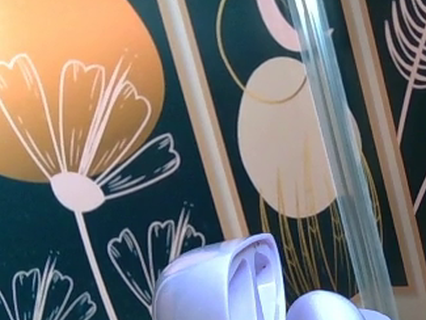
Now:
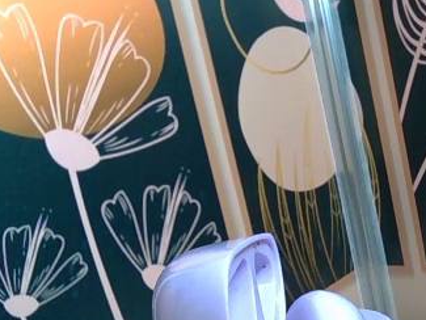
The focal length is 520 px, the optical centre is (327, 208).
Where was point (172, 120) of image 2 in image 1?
[174, 155]
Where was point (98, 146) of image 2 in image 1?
[103, 186]
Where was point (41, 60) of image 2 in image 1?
[45, 107]
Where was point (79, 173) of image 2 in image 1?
[85, 214]
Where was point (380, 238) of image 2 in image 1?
[383, 259]
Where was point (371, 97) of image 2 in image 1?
[368, 122]
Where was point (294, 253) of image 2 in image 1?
[298, 280]
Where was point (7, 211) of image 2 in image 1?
[16, 255]
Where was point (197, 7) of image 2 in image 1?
[194, 44]
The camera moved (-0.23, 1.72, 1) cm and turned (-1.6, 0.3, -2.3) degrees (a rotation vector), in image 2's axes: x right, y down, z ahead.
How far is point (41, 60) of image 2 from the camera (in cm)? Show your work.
Match in image 1: (45, 107)
Lens distortion: small
Without the rotation = (45, 107) rotated by (1.6, -0.3, 2.3) degrees = (44, 80)
Disparity in y = 80 − 60 = 20 px
Pixels from centre = 80 − 208 = -128 px
Depth = (focal length × move down − pixels from centre × move ahead) ÷ disparity = (520 × 1.72 − (-128) × 1) ÷ 20 = (894.4 − (-128)) ÷ 20 = 1022.4 ÷ 20 = 51.1 cm
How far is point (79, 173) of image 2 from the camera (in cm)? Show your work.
Match in image 1: (85, 214)
Lens distortion: small
Without the rotation = (85, 214) rotated by (1.6, -0.3, 2.3) degrees = (82, 190)
Disparity in y = 190 − 173 = 17 px
Pixels from centre = 190 − 208 = -18 px
Depth = (focal length × move down − pixels from centre × move ahead) ÷ disparity = (520 × 1.72 − (-18) × 1) ÷ 17 = (894.4 − (-18)) ÷ 17 = 912.4 ÷ 17 = 53.7 cm
